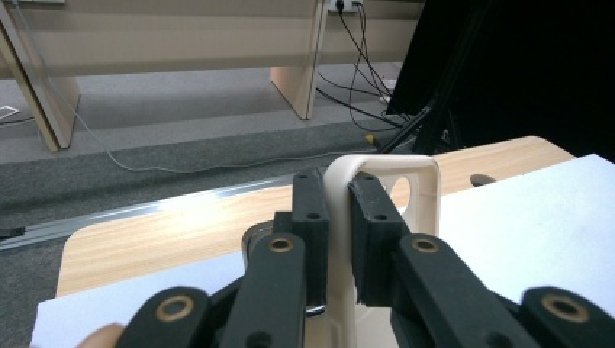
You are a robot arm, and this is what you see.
Which one's nearer, the surface at (327,184) or the surface at (399,226)?
Answer: the surface at (399,226)
what depth is the surface at (314,65) at
(in meters)
Answer: About 1.64 metres.
Need the farther of the surface at (389,296) and the surface at (106,134) from the camera.
Answer: Looks like the surface at (106,134).
